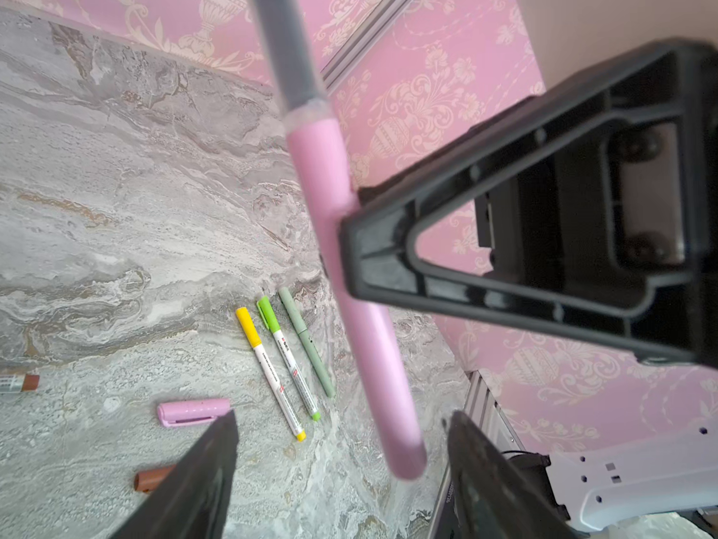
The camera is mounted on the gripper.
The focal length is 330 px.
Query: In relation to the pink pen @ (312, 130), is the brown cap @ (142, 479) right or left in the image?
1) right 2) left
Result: 2) left
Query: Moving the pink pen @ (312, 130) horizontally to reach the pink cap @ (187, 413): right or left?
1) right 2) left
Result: 2) left
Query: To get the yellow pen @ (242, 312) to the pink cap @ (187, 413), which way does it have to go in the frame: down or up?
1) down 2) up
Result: 1) down
